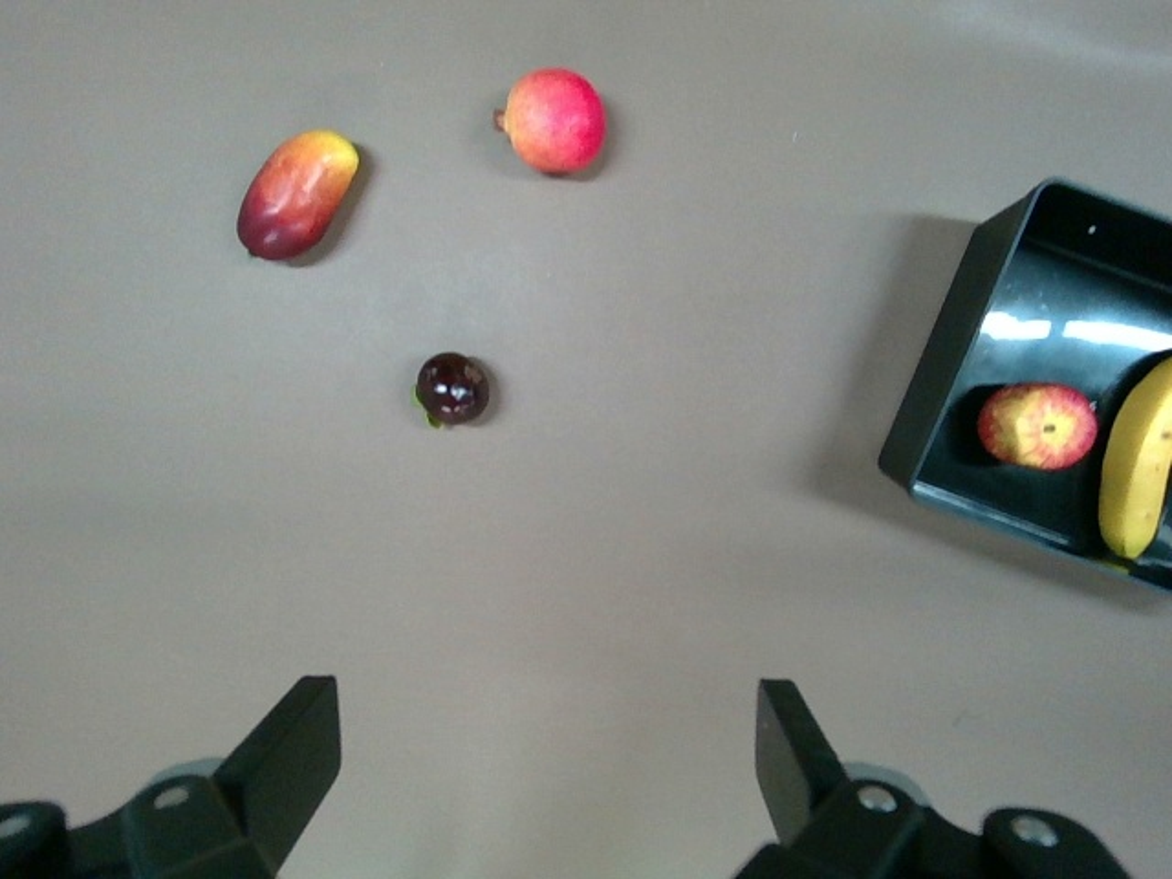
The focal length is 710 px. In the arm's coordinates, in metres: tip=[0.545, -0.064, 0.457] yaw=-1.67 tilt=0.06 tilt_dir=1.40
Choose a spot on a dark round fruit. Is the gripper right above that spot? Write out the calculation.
Dark round fruit: at (449, 385)
Spot straight below the gripper: (613, 473)
Error right in the image ≈ -0.130 m
Error up in the image ≈ 0.080 m
Image right, in the arm's axes = (cos(yaw), sin(yaw)) = (cos(-1.67), sin(-1.67)) = (-0.099, -0.995)
Image up, in the arm's axes = (-sin(yaw), cos(yaw)) = (0.995, -0.099)
Move = error right × image right + error up × image up = -0.130 × (-0.099, -0.995) + 0.080 × (0.995, -0.099) = (0.092, 0.121) m
Goal = tip + move = (0.545, -0.064) + (0.092, 0.121) = (0.637, 0.057) m
Length of the move = √(0.092² + 0.121²) = 0.152 m
Lined up (within 0.02 m)? 0.152 ≥ 0.02, so no
